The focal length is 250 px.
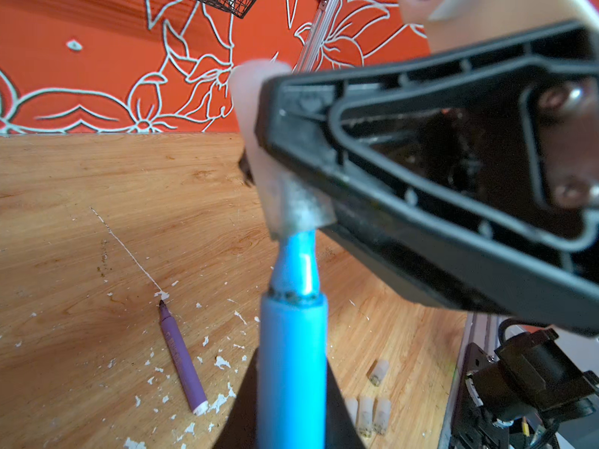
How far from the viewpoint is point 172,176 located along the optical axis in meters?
0.471

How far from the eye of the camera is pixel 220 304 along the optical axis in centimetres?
33.6

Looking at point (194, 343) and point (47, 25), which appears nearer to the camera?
point (194, 343)

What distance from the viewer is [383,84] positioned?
0.061 m

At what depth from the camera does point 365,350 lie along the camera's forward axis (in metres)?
0.389

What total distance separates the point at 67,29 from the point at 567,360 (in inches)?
32.24

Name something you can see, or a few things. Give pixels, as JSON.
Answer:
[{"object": "blue pen", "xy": [291, 350]}]

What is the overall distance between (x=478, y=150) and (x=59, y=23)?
0.582 m

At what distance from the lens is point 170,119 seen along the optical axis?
0.585m

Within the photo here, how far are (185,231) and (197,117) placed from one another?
37.2 centimetres

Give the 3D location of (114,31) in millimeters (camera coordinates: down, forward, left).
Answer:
(-319, 413, 328)

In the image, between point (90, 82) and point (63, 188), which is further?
point (90, 82)

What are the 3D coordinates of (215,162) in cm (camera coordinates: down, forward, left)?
(-13.5, 56.7, 19.5)

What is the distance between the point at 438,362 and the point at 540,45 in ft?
1.570

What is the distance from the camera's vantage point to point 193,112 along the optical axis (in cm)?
61.8

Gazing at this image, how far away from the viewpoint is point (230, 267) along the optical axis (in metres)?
0.385

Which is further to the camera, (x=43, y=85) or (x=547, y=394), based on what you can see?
(x=43, y=85)

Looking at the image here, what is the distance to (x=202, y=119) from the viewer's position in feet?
2.134
